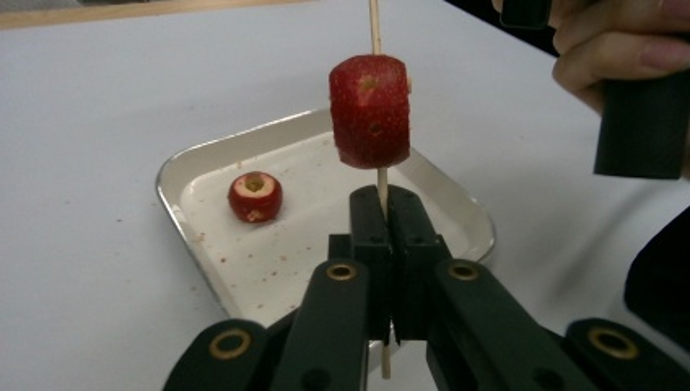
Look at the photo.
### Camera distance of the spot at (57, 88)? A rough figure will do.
10 inches

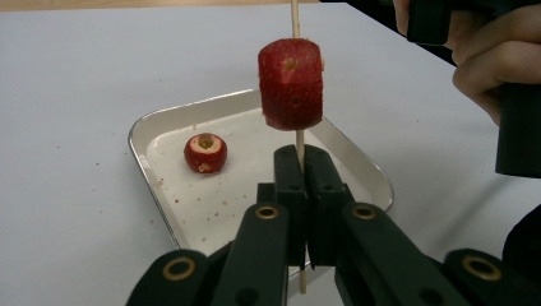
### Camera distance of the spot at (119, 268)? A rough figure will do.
6 inches

